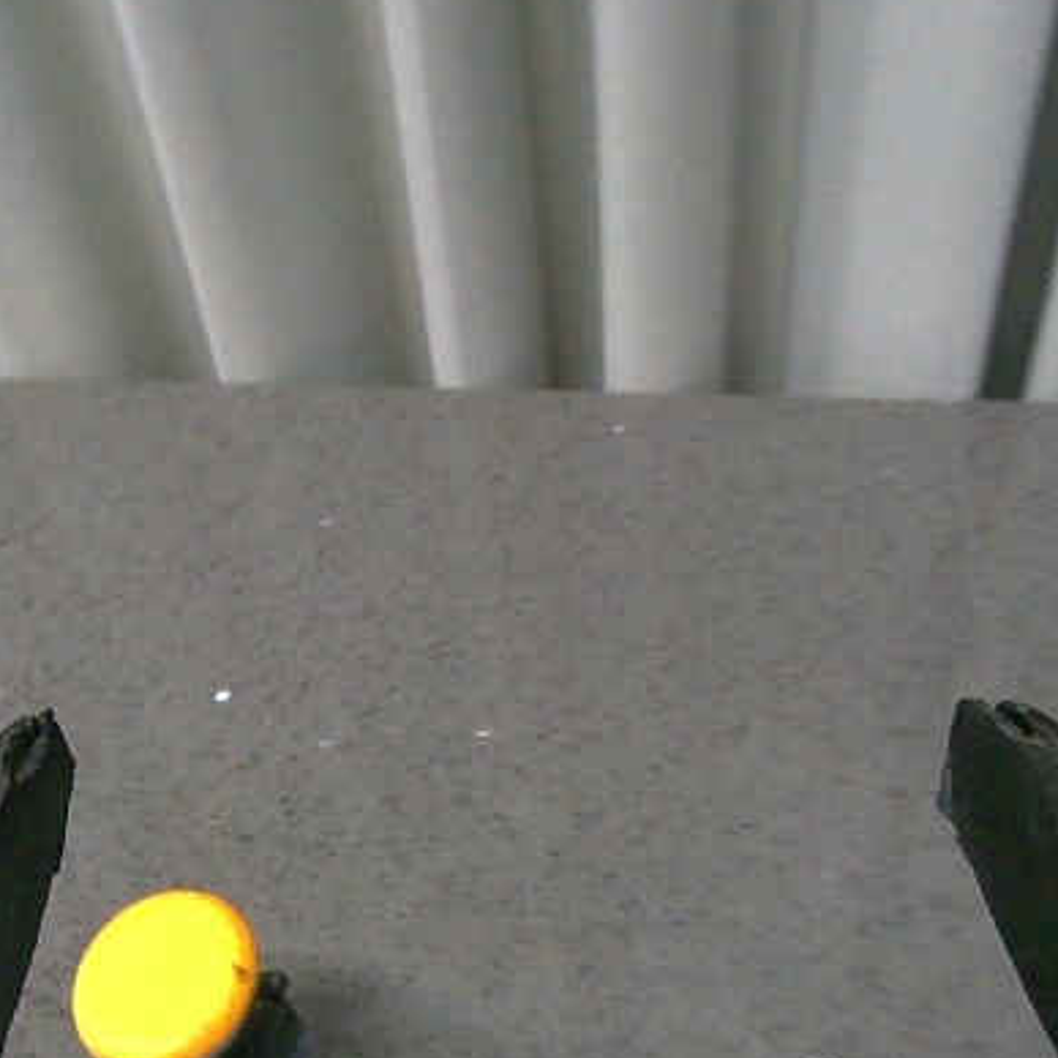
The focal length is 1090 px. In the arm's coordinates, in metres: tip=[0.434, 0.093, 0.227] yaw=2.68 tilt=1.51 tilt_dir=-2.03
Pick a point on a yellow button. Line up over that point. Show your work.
Yellow button: pixel (170, 985)
Spot straight below the gripper: below the picture
Gap right in the picture ≈ -0.073 m
Gap up in the picture ≈ 0.059 m
Picture right, in the arm's axes = (cos(yaw), sin(yaw)) = (cos(2.68), sin(2.68)) = (-0.895, 0.445)
Picture up, in the arm's axes = (-sin(yaw), cos(yaw)) = (-0.445, -0.895)
Move = gap right × picture right + gap up × picture up = -0.073 × (-0.895, 0.445) + 0.059 × (-0.445, -0.895) = (0.039, -0.085) m
Goal = tip + move = (0.434, 0.093) + (0.039, -0.085) = (0.473, 0.008) m
Distance to move = √(0.039² + (-0.085)²) = 0.094 m
Lined up already (within 0.02 m)? 0.094 ≥ 0.02, so no
